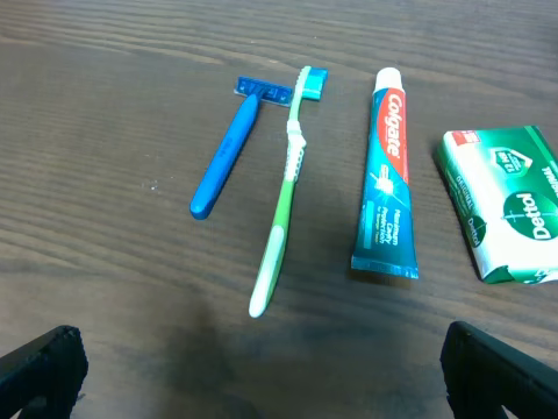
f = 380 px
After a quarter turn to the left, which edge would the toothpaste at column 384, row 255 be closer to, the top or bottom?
top
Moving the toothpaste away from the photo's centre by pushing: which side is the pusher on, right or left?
left
